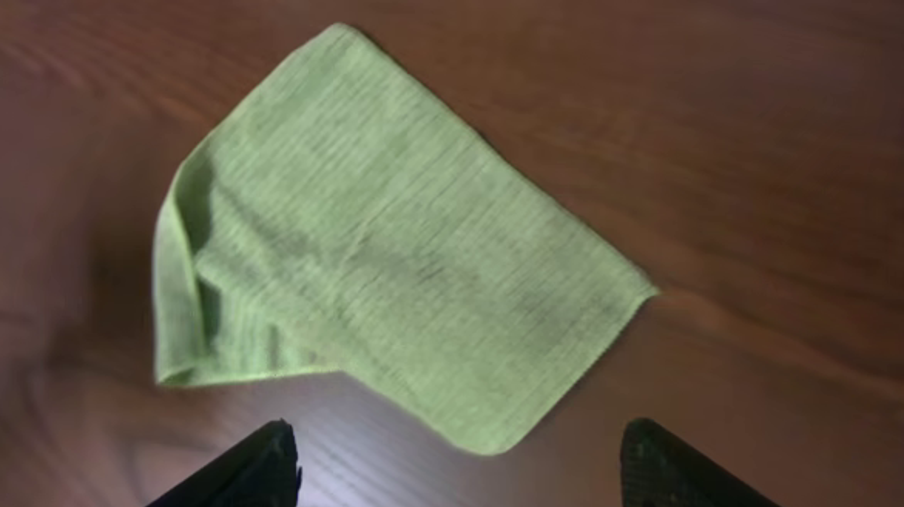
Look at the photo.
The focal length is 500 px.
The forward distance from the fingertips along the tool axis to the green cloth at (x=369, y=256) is 8.6 in.
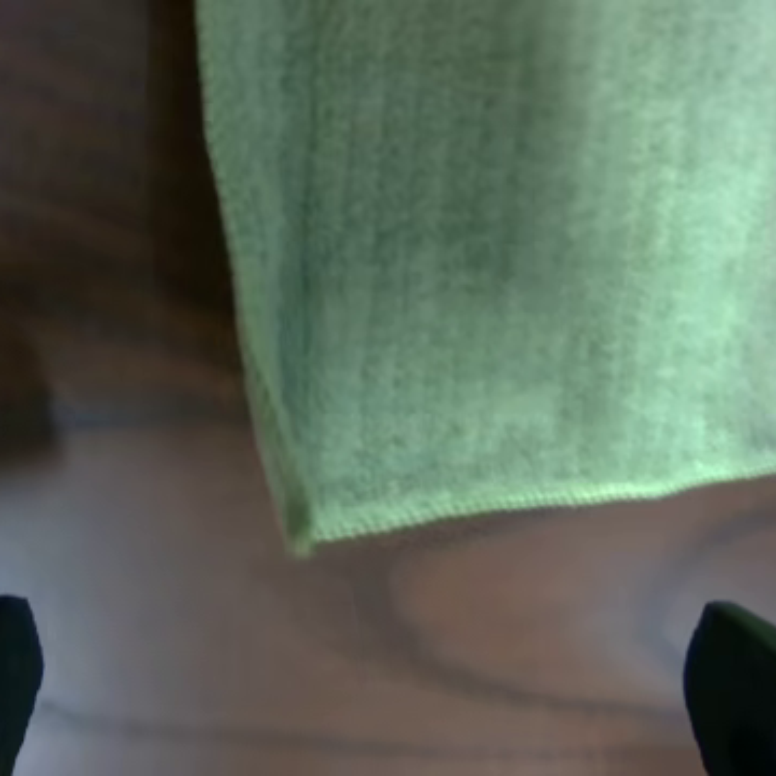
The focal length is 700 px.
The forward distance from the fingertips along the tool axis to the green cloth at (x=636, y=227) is 3.8 in.
